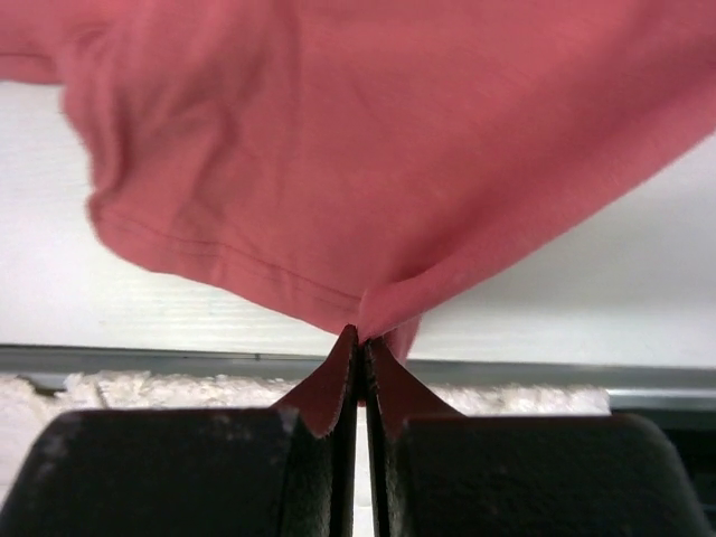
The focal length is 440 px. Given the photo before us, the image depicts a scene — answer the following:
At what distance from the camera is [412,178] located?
15.1 cm

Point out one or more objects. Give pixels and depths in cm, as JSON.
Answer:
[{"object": "hem", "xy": [252, 274], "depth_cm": 17.9}]

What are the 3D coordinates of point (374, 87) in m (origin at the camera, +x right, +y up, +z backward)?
(0.002, 0.060, -0.140)

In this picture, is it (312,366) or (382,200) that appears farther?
(312,366)

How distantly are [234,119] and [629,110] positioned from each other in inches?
4.94

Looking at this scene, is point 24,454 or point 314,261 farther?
point 24,454

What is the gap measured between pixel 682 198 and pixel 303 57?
133 mm

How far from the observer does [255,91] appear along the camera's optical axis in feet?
0.471

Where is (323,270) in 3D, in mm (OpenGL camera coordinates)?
(-17, 2, -173)

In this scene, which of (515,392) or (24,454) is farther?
(24,454)

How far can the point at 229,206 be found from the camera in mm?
166

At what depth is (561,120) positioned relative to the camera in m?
0.136

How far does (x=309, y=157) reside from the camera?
6.04 inches

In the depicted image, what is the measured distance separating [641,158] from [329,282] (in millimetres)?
115

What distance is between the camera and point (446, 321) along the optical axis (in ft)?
0.597

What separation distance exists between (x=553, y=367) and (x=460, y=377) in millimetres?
39

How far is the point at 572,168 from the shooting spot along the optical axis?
140 mm

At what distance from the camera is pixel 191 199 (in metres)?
0.163
